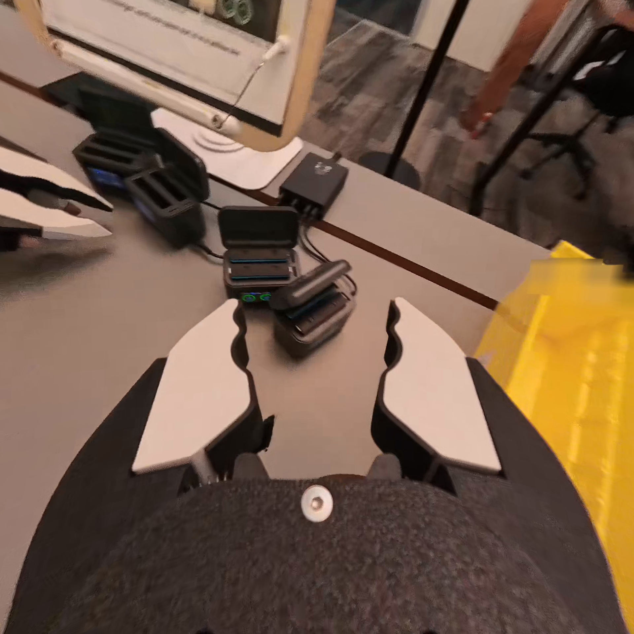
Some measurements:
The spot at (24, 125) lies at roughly 366 millimeters from the camera.
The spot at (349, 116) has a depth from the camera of 1853 millimeters.
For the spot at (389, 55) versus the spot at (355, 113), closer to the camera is the spot at (355, 113).
